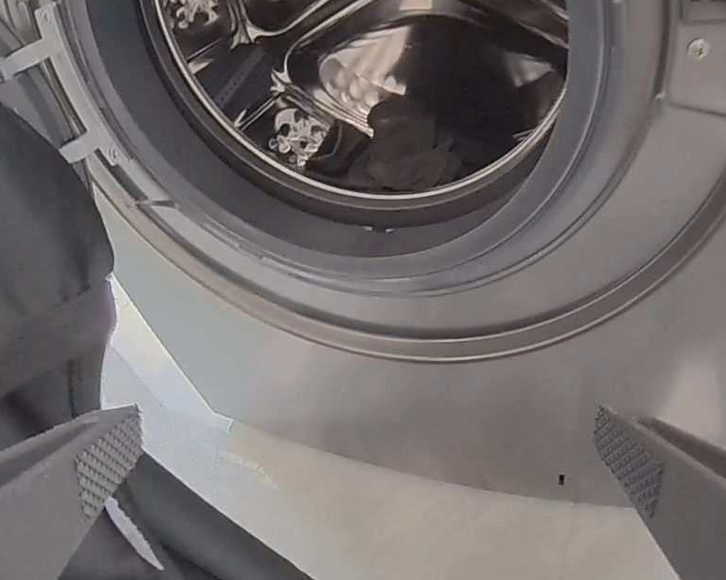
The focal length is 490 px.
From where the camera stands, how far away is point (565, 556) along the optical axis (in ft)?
1.412

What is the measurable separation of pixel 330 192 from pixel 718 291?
27.3 cm

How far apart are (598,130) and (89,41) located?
0.304 metres

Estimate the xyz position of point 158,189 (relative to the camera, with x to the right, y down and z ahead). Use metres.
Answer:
(-0.155, -0.071, 0.347)

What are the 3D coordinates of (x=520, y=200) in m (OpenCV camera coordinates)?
(0.078, -0.043, 0.234)

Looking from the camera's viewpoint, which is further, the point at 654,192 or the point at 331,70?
the point at 331,70

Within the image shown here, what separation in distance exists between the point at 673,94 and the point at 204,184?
298 millimetres

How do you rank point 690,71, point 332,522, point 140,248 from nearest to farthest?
point 690,71 → point 140,248 → point 332,522

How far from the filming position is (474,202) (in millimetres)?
310

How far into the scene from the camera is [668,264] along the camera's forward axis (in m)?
0.223

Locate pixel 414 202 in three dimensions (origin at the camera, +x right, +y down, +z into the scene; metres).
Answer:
(0.037, -0.063, 0.350)

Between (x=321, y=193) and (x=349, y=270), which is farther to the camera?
(x=321, y=193)

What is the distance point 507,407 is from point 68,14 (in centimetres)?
41.3

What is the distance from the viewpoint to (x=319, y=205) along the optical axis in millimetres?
371

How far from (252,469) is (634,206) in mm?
523

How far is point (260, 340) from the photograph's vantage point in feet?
1.417

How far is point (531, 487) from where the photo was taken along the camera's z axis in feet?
1.479

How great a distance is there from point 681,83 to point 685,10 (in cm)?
3.1

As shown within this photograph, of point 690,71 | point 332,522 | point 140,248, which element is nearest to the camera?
point 690,71

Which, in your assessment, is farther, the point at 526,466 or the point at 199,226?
the point at 526,466

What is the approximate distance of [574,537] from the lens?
440mm

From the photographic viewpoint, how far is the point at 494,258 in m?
0.268

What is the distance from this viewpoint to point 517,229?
9.72 inches
